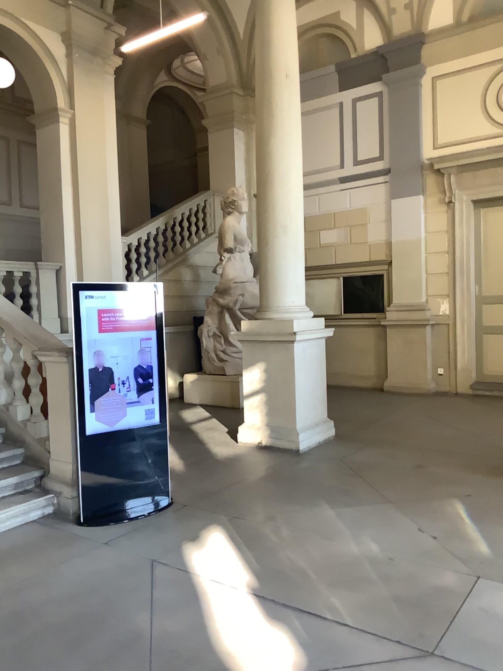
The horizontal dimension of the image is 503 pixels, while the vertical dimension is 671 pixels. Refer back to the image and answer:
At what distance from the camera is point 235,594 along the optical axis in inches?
119

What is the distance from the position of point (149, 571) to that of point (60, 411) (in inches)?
65.6

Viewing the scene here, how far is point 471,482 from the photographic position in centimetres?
469

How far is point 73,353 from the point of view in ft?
14.4

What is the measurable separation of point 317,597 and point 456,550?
1045 mm

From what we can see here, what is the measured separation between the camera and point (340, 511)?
4191 millimetres

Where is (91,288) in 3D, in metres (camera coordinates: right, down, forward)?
(-1.24, -0.31, 4.34)

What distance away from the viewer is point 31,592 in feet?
10.2

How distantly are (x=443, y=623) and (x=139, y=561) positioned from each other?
1.80m

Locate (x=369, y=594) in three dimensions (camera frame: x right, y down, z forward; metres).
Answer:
(0.64, 1.43, 2.98)

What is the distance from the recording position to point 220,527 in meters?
3.96

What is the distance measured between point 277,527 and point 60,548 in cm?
148

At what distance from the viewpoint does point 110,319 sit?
4379 mm

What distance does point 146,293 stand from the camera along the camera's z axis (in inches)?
181

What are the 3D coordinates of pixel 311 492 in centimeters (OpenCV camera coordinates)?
(51, 137, 464)

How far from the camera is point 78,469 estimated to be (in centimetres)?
424
